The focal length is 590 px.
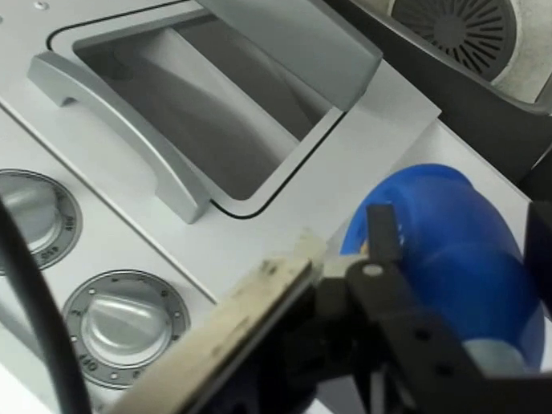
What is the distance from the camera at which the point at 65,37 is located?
0.372m

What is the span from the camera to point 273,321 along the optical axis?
10.8 centimetres

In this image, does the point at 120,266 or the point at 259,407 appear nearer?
the point at 259,407

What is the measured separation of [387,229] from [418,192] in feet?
0.110

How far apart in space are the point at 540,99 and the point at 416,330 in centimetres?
56.0

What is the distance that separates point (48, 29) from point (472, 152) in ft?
1.133

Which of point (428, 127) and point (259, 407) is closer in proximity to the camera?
point (259, 407)

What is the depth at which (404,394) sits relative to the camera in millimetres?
86

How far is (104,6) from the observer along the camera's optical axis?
40.2cm

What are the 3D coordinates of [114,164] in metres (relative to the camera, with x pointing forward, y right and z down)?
(0.334, -0.086, -0.023)

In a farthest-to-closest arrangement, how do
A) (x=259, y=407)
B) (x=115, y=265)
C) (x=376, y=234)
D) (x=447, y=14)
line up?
(x=447, y=14)
(x=115, y=265)
(x=376, y=234)
(x=259, y=407)

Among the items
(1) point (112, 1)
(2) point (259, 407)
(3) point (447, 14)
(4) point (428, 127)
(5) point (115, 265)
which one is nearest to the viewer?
(2) point (259, 407)

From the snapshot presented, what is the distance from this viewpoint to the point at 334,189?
401mm

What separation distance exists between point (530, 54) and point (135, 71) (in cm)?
76.4

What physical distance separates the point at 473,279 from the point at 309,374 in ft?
0.163

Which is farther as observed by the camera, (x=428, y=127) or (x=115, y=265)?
(x=428, y=127)

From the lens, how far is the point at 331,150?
42.1 centimetres

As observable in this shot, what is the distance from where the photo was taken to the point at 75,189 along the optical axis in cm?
31.6

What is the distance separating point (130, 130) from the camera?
322 millimetres

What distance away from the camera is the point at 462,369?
3.37 inches

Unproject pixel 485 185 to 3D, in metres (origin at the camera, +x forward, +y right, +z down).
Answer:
(0.511, 0.189, -0.019)

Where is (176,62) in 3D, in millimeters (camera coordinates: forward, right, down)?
(439, -71, -106)

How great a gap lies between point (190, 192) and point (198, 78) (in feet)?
0.482
